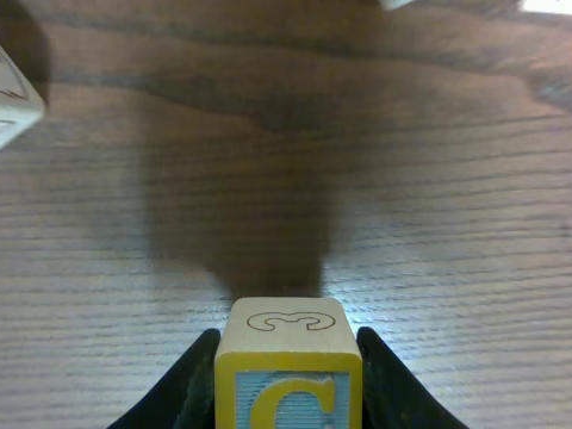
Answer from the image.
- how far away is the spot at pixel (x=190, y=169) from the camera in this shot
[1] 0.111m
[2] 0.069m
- [1] 0.111m
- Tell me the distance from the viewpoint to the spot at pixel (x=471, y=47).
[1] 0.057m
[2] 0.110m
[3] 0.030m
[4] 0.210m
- [2] 0.110m
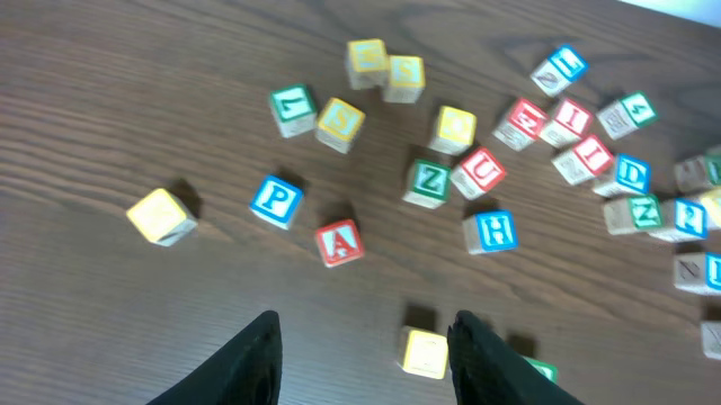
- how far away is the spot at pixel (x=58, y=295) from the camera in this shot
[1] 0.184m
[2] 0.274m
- [2] 0.274m
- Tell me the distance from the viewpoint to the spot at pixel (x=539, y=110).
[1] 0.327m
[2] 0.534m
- [1] 0.327m
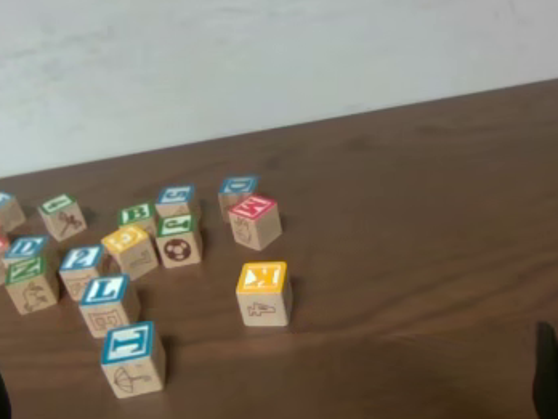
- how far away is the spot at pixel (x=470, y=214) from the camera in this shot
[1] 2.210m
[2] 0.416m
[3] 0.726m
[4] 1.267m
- [2] 0.416m
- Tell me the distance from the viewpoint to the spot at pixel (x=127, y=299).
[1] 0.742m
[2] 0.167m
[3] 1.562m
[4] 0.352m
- [4] 0.352m
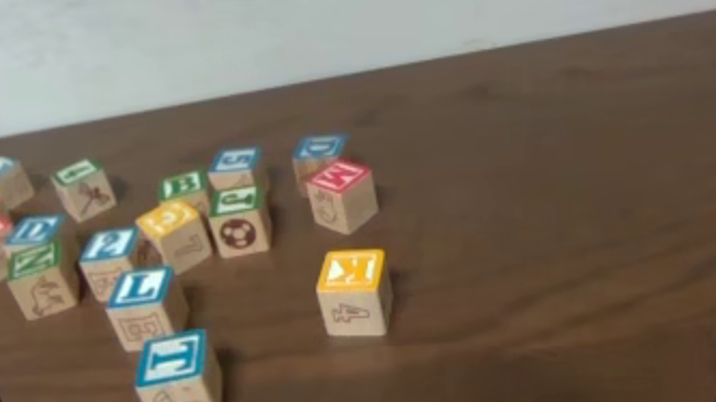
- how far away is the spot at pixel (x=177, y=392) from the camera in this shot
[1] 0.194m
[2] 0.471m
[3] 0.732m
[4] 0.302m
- [4] 0.302m
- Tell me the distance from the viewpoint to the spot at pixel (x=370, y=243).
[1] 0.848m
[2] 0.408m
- [2] 0.408m
